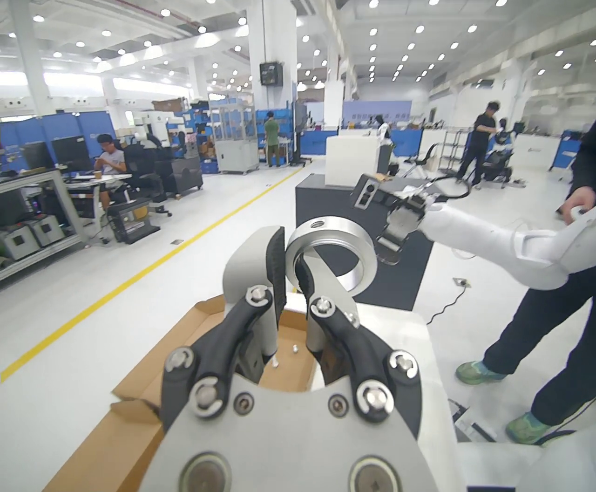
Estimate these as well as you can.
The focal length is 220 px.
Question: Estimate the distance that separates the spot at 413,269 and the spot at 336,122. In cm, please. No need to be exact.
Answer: 656 cm.

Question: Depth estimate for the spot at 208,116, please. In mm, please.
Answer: 6137 mm.

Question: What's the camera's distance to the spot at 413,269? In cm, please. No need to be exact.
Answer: 120 cm.

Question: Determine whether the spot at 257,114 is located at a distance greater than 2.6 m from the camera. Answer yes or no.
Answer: Yes.

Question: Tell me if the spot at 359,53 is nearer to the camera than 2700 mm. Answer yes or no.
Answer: No.

